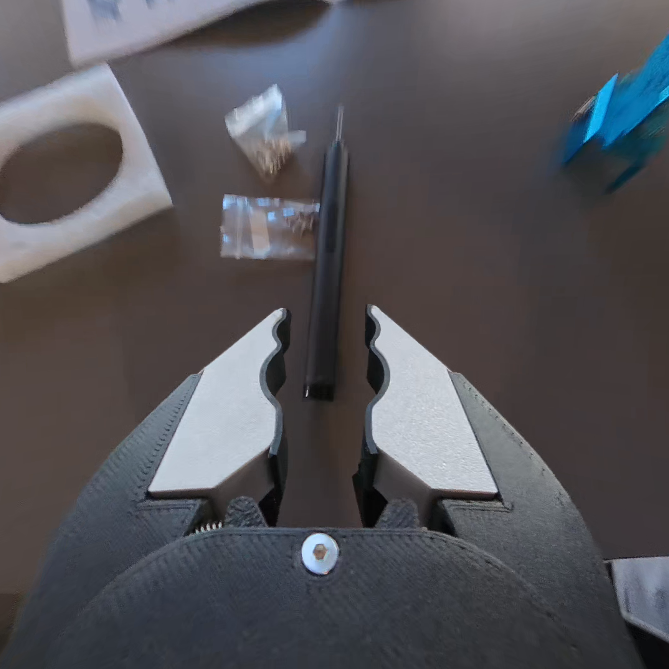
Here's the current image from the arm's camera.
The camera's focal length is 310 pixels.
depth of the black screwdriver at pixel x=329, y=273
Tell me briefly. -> Around 17.3 centimeters.
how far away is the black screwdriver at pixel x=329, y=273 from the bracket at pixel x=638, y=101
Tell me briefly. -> Roughly 18.4 centimeters.
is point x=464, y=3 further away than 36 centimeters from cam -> No.
